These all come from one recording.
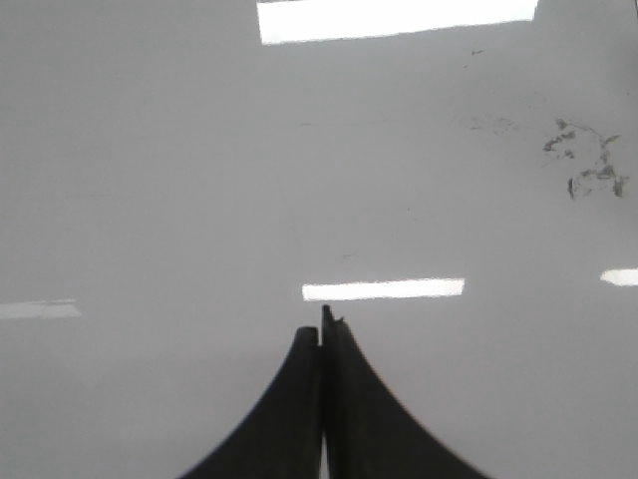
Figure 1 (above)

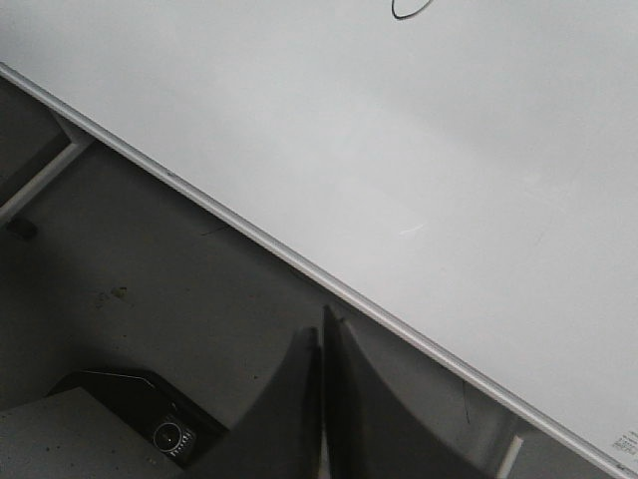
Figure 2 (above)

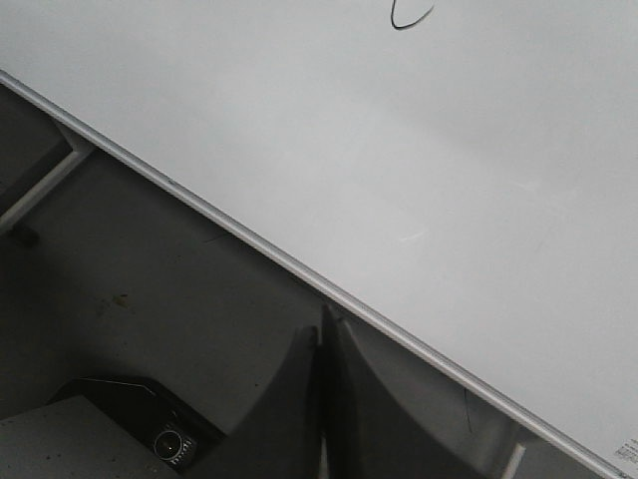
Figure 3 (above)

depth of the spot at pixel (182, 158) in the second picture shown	51 centimeters.
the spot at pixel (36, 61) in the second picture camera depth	54 centimeters.
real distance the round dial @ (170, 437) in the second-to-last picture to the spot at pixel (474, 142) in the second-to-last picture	72 centimeters.
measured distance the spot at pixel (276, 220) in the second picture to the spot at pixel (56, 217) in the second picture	81 centimeters.
